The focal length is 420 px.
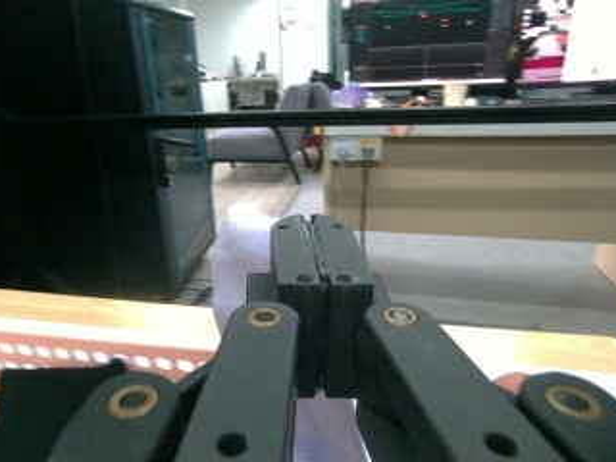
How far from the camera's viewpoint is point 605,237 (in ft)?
4.678

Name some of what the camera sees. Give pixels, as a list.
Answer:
- pale cloth [239,256]

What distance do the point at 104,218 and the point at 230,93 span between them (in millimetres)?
4034

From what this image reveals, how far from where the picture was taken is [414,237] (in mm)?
2360

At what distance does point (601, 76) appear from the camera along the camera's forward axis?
157.5 centimetres

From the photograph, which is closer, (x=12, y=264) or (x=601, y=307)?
(x=12, y=264)

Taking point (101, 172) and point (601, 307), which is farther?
point (601, 307)

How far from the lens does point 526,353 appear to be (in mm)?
392

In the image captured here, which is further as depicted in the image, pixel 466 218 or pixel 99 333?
pixel 466 218

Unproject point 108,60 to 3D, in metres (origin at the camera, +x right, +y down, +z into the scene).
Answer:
(-0.638, -0.546, 1.284)

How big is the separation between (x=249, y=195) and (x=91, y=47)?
2034 mm

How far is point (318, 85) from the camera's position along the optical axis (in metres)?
3.445

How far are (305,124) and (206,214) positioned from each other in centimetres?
119.1

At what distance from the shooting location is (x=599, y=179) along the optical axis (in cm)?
136.6

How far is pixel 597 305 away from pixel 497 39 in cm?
107.4

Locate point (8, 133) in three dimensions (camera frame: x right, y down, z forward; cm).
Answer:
(-97.0, -31.6, 126.9)

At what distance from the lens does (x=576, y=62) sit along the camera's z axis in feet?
5.192

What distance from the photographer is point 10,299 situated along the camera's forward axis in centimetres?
51.6
